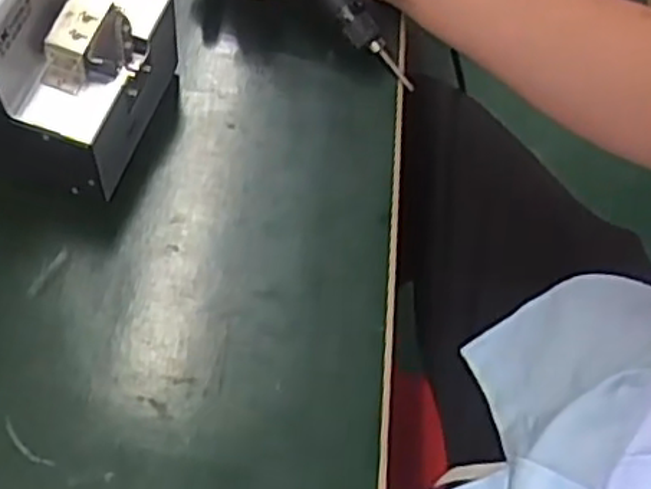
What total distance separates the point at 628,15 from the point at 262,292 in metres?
0.295

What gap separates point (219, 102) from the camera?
1.866ft

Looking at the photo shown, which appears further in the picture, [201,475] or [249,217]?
[249,217]

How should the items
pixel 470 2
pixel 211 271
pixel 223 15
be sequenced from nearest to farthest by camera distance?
pixel 211 271
pixel 470 2
pixel 223 15

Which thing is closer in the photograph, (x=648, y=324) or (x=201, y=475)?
(x=201, y=475)

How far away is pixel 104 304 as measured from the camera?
501 mm

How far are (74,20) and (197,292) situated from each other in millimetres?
182

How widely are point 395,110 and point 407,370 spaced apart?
0.838 feet

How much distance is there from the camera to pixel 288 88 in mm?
588

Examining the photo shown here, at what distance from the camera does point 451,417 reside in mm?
729

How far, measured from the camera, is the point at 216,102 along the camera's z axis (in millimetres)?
569

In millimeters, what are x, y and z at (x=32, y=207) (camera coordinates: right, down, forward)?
(-194, -24, 523)

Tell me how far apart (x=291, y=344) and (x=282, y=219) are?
0.085 metres

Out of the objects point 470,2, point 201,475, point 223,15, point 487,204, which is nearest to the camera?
point 201,475

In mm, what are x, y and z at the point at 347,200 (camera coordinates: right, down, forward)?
(12, -30, 552)

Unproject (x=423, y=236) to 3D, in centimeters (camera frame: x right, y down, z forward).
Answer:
(8.5, -0.9, 76.9)

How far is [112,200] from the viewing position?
1.739 ft

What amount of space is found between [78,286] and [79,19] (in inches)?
6.54

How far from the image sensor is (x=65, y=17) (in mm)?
464

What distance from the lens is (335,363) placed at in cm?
50.2

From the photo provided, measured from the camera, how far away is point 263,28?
62.1 centimetres

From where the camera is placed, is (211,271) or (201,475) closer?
(201,475)

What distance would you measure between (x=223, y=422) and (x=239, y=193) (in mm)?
150
